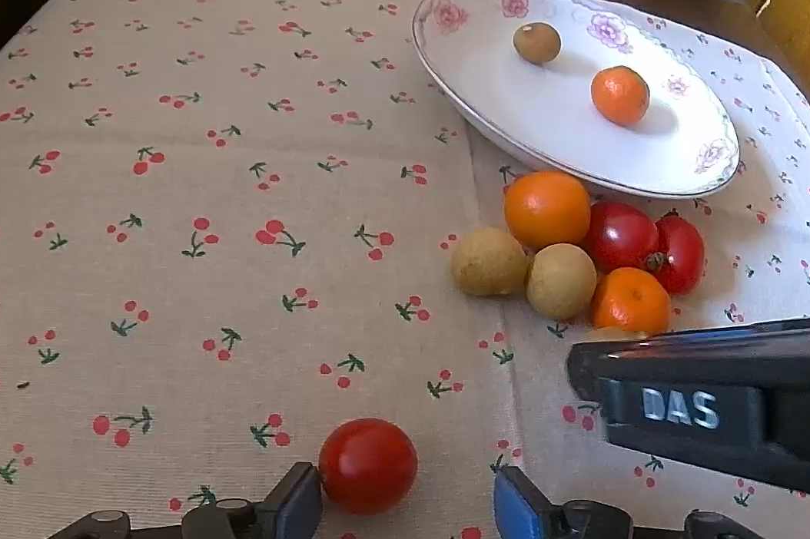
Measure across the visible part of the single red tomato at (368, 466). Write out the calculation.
Actual span: about 2.8 cm
Edges: (356, 419), (381, 513)
Span in pixels = sqrt((381 - 356)^2 + (513 - 419)^2) = 97 px
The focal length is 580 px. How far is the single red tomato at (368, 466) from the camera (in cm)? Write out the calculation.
Depth = focal length * actual span / span in pixels = 580 * 2.8 / 97 = 16.7 cm
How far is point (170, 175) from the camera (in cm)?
21.0
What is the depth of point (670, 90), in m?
0.300
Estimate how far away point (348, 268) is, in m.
0.210
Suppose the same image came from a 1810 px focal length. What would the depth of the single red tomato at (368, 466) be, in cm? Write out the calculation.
Depth = focal length * actual span / span in pixels = 1810 * 2.8 / 97 = 52.2 cm
